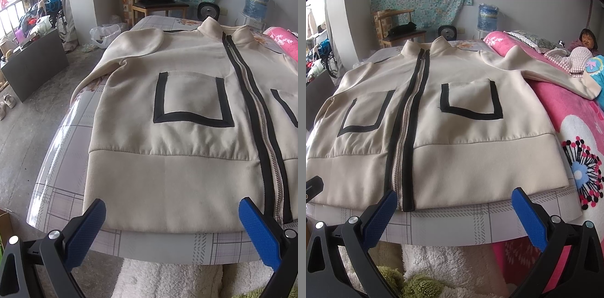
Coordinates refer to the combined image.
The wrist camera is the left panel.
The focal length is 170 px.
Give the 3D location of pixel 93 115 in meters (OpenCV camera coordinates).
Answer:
(-0.087, -0.052, 0.247)

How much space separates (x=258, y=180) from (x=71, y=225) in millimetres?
196

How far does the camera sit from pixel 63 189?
188 mm

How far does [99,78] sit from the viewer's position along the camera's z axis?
30.0cm

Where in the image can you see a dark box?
(34, 61)

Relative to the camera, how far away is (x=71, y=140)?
0.227 meters

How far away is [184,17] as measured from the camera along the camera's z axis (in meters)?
1.102

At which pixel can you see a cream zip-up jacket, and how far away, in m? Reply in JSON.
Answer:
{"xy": [185, 150], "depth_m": 0.193}

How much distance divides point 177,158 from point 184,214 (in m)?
0.065

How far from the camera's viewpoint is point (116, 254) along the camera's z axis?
0.153m

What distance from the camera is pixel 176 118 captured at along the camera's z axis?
0.731 ft

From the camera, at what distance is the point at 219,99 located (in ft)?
0.810

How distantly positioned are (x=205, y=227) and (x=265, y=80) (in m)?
0.329

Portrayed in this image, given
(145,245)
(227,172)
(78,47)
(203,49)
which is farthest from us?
(78,47)

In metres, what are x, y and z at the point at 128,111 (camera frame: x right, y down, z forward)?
(-0.032, -0.054, 0.241)

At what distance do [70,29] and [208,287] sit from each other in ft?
6.851

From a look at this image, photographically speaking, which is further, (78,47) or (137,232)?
(78,47)

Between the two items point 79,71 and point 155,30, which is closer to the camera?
point 155,30

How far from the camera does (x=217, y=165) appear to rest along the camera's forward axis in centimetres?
18.3
